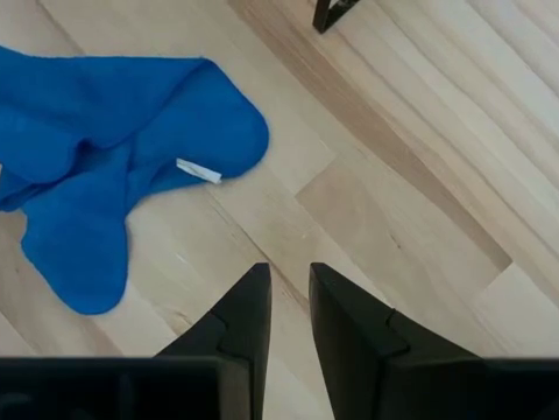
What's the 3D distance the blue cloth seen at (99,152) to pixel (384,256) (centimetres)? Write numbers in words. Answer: Twenty-three centimetres.
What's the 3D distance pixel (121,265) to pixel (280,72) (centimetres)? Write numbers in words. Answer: Nineteen centimetres.
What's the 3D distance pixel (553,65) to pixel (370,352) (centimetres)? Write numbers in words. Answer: Thirty-five centimetres.
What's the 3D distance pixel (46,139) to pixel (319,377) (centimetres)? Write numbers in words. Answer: Twenty-six centimetres.
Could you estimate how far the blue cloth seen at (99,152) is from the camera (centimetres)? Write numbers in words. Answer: Twenty-seven centimetres.
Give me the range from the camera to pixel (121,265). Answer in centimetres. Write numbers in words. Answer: Twenty-eight centimetres.
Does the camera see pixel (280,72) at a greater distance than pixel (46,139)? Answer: Yes.
